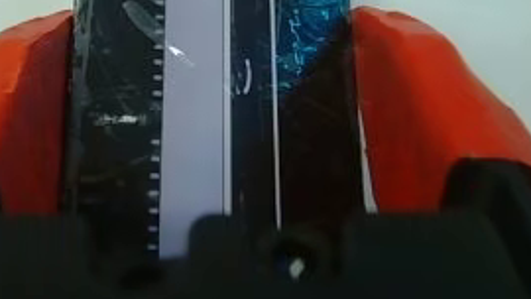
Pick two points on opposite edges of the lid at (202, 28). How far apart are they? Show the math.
True span ≈ 5.4 cm
Endpoints: (75, 24), (348, 33)
Span in the image = √((348 - 75)² + (33 - 24)²) = 273 px
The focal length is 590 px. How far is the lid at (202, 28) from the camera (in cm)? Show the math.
Distance from the camera = focal length · true span / span in the image = 590 · 5.4 / 273 = 11.7 cm
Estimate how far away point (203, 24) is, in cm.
11.5
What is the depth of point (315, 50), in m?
0.12
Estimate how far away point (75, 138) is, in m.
0.11
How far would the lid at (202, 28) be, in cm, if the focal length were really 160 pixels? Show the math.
Distance from the camera = focal length · true span / span in the image = 160 · 5.4 / 273 = 3.2 cm
